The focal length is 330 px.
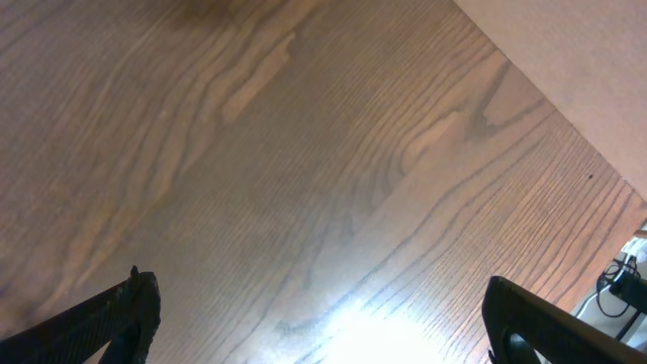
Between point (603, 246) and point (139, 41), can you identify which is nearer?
point (139, 41)

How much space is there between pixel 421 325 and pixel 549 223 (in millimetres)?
198

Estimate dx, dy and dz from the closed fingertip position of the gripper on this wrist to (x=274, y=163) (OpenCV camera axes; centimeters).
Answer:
(-4.9, -5.3, 25.6)

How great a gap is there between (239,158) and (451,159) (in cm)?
23.8

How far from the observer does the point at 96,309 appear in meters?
0.070

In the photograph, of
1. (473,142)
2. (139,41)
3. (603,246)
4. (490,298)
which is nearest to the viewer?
(490,298)

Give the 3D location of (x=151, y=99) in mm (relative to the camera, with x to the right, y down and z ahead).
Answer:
(-173, -83, 333)

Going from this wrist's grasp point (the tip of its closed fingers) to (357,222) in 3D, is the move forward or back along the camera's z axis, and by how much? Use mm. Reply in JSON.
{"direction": "forward", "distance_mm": 269}

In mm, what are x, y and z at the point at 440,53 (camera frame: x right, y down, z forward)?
(136, -145, 371)

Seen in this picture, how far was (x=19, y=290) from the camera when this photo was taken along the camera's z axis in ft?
1.059

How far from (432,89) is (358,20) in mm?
112

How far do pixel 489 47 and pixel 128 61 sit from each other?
395 mm

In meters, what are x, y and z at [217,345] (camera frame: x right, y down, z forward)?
(-0.110, 0.176, 0.348)

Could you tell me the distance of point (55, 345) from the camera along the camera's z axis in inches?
2.35

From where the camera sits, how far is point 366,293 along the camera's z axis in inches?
14.44

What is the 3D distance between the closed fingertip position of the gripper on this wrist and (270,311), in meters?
0.286

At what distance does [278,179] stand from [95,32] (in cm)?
23.4

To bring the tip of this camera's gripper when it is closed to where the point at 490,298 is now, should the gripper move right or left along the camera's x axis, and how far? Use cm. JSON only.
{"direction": "right", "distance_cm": 4.8}

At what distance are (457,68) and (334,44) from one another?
144 millimetres

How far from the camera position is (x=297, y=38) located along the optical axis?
13.79 inches

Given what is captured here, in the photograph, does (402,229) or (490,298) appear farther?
(402,229)

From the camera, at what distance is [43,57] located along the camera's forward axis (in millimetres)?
319

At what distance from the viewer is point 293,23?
349 mm

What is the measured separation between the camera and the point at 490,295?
92mm

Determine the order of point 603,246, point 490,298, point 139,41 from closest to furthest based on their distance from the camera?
point 490,298
point 139,41
point 603,246

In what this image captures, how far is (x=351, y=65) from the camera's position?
0.358 metres

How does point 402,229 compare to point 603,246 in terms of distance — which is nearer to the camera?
point 402,229
